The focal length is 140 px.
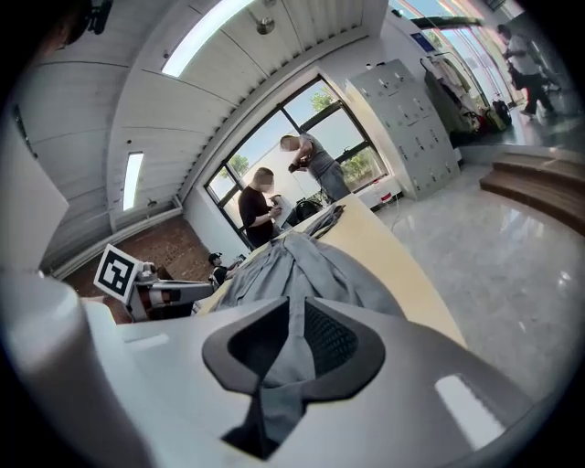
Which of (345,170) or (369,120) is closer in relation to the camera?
(369,120)

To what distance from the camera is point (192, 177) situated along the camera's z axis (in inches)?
100.01

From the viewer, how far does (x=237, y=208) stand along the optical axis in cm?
307.9

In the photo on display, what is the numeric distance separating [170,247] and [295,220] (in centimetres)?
314.8

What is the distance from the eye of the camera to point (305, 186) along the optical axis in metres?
2.550

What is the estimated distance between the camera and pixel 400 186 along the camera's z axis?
1.765 m

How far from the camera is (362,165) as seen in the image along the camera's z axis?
2.208 meters

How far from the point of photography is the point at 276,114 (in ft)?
6.843

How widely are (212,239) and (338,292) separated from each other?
12.539 feet

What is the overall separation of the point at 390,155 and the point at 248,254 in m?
3.451

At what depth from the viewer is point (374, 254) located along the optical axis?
266mm

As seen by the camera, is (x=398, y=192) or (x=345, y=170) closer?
(x=398, y=192)

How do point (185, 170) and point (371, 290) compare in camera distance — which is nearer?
point (371, 290)

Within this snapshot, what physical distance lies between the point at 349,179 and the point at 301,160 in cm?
123.2

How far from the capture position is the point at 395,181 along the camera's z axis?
1.791m

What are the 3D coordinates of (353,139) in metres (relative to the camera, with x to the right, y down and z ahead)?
(0.949, -1.556, 1.986)

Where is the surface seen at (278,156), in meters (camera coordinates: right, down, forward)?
(-0.365, -1.426, 2.437)
